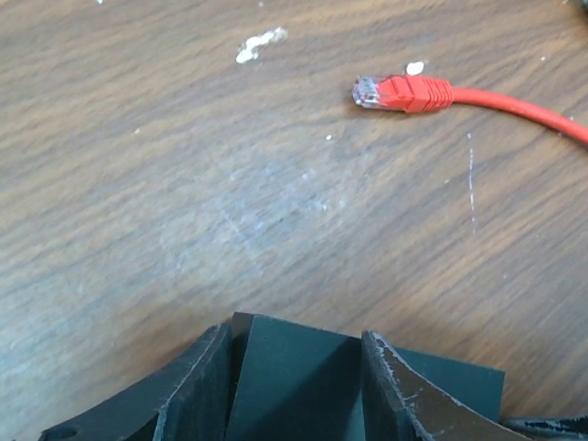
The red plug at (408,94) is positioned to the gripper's right.
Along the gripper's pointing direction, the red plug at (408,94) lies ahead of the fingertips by 0.098 m.
